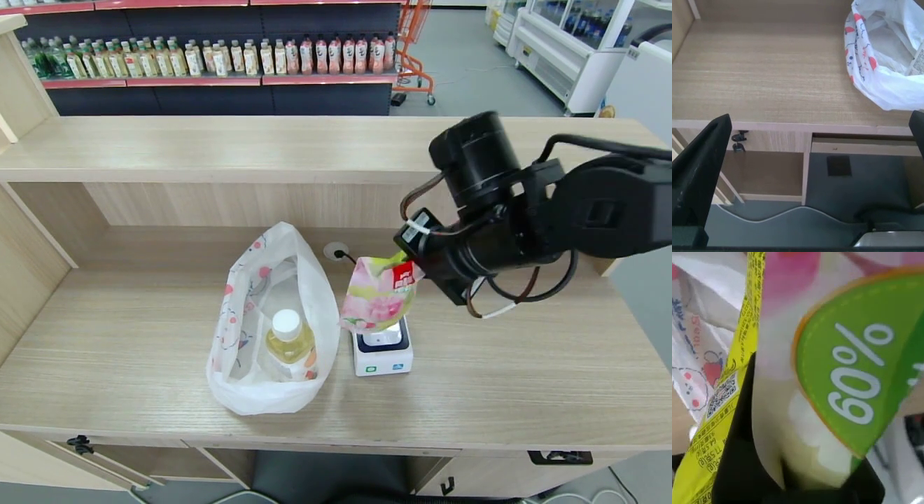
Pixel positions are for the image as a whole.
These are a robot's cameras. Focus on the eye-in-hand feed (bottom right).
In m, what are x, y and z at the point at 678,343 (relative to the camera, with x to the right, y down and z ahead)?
(-0.174, -0.050, 0.377)

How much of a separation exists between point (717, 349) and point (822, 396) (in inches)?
14.53

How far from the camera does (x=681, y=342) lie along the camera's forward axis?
381 millimetres

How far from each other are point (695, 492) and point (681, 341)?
0.318 meters

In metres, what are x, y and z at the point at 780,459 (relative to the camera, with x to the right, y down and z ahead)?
(-0.005, 0.022, 0.074)

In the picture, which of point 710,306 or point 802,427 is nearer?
point 802,427

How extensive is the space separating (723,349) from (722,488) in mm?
352

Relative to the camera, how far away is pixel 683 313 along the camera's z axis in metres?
0.394

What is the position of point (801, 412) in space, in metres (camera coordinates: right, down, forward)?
(0.001, 0.008, 0.065)

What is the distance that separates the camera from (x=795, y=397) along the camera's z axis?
64mm

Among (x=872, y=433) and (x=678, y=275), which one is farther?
(x=678, y=275)

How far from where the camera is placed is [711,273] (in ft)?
0.971

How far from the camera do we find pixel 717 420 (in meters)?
0.116

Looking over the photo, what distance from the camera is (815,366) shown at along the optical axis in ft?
0.192

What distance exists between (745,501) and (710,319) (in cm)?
36.6

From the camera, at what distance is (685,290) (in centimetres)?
38.5

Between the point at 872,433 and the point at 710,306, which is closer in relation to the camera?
the point at 872,433

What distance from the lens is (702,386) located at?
387 millimetres

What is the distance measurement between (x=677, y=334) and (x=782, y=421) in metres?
0.363

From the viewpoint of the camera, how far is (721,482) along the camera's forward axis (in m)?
0.070
